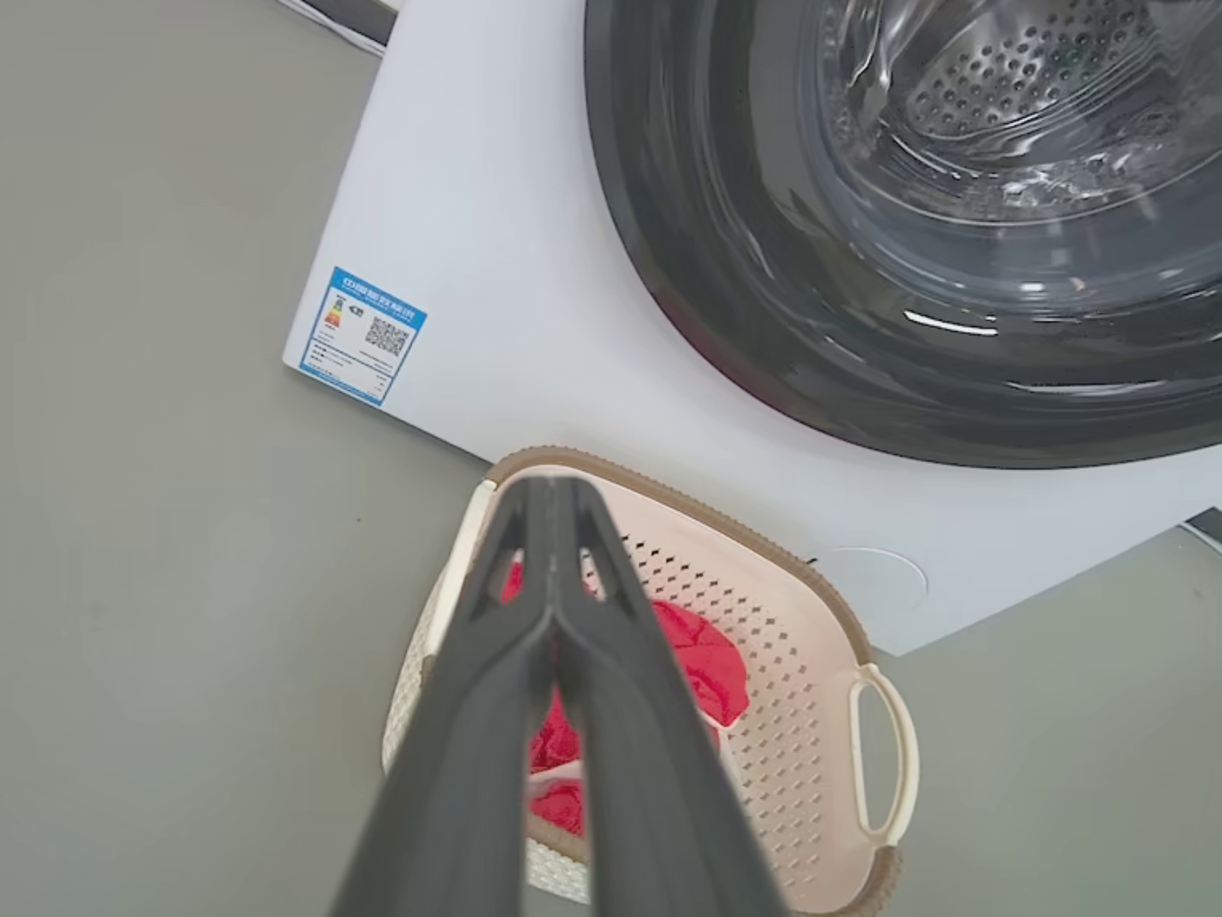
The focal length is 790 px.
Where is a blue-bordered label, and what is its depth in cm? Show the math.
Pixel: (369, 325)
Edges: (317, 317), (403, 360)
Apparent size = sqrt((403 - 317)^2 + (360 - 317)^2) = 96 px
Physical size ≈ 6.7 cm
Depth = focal length * physical size / apparent size = 790 * 6.7 / 96 = 55.1 cm
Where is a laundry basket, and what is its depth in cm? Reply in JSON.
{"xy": [718, 569], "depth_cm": 54.6}
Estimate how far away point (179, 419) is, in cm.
55.7
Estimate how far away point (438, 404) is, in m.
0.591
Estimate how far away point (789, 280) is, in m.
0.442
